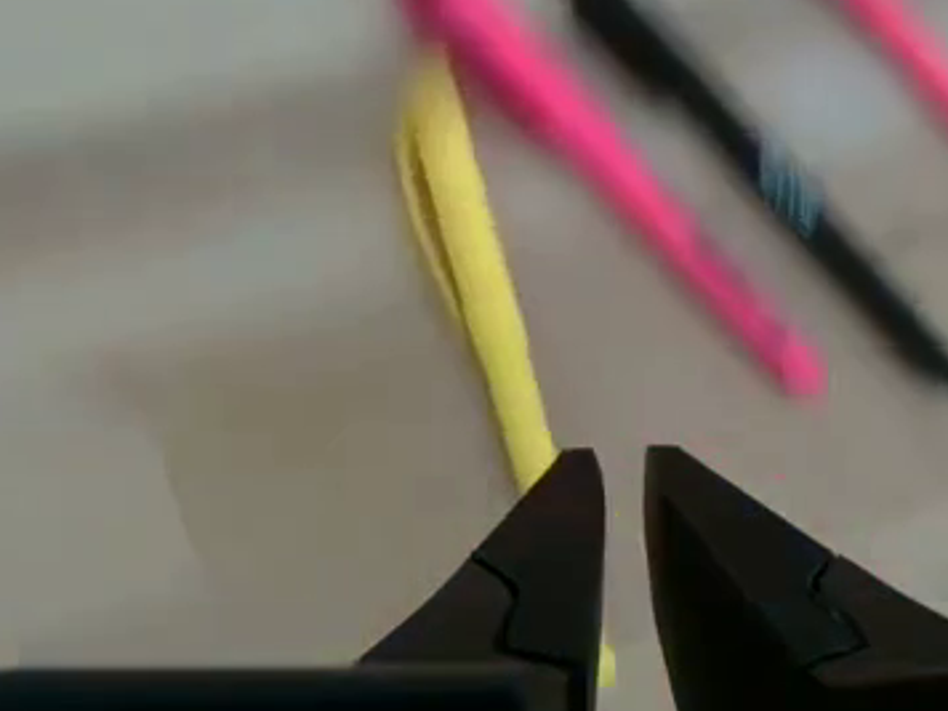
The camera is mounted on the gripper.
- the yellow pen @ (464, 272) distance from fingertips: 8.5 cm
